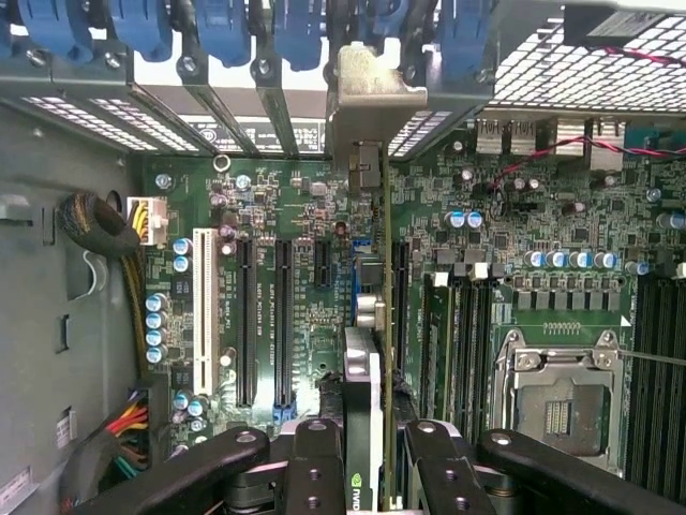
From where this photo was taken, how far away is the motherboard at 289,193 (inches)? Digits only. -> 8.9
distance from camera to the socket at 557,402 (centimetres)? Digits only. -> 23.9
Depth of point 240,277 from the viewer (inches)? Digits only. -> 8.9
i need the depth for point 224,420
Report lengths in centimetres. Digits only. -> 23.2
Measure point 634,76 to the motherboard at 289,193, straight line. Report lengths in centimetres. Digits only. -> 15.7
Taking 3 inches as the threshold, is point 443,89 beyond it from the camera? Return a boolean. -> true
